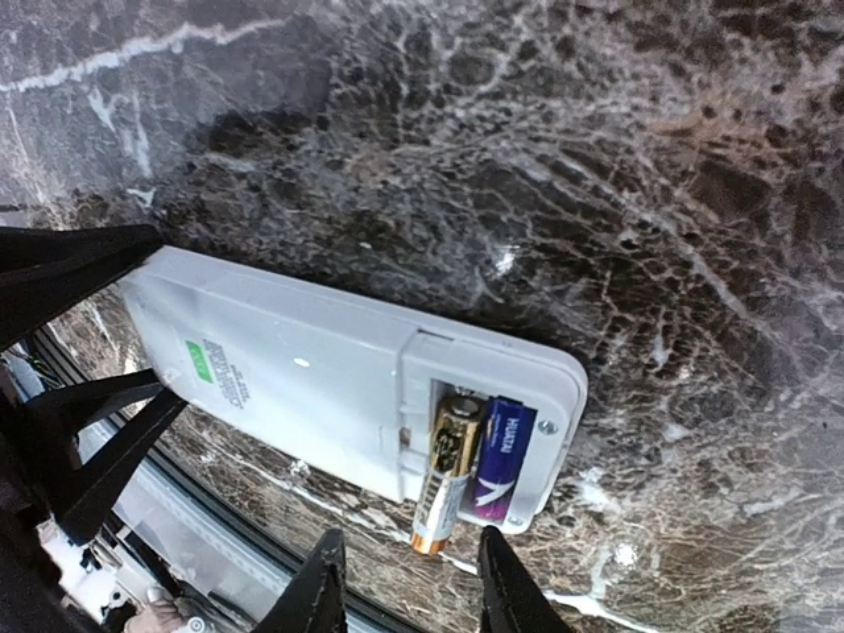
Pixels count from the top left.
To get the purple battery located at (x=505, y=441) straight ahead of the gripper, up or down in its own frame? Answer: In the gripper's frame, pointing straight at the purple battery located at (x=505, y=441) requires the gripper to move up.
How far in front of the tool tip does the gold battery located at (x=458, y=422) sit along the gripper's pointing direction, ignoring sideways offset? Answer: The gold battery located at (x=458, y=422) is 0.010 meters ahead.
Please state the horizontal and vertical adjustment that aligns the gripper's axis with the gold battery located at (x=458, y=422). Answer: Aligning the claw with the gold battery located at (x=458, y=422) in the end effector's frame takes 0.009 meters right and 0.029 meters up.
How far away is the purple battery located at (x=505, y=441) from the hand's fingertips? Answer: The fingertips are 0.034 meters from the purple battery located at (x=505, y=441).
